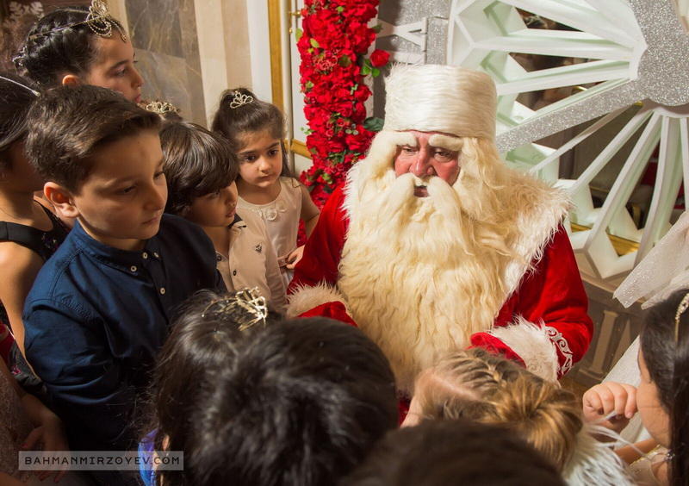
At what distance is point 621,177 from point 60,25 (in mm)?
2575

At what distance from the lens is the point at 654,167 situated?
7.78 ft

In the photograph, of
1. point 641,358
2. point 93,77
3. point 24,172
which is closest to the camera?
point 641,358

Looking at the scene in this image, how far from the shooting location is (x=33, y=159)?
1.19 metres

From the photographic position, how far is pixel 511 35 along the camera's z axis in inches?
96.8

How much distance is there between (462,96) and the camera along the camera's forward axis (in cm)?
156

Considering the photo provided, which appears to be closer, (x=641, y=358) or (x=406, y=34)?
(x=641, y=358)

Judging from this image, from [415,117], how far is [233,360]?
3.61ft

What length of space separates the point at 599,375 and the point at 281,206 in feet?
6.55

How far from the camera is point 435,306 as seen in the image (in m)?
1.67

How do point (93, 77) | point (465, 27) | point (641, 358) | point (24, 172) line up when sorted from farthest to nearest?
point (465, 27), point (93, 77), point (24, 172), point (641, 358)

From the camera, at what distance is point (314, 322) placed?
0.81m

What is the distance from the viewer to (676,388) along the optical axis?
2.99ft

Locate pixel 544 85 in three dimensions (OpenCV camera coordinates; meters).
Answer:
(0.96, -0.75, 2.29)

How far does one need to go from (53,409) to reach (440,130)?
1.41m

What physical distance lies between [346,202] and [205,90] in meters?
3.03

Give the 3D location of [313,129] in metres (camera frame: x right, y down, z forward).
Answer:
(-0.21, -0.79, 3.33)

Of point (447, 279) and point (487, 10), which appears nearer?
point (447, 279)

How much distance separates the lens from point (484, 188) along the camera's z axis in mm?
1629

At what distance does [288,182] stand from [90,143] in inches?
61.3

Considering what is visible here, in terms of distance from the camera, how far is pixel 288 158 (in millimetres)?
4137

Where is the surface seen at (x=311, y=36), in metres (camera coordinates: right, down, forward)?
(-0.22, -1.34, 3.12)
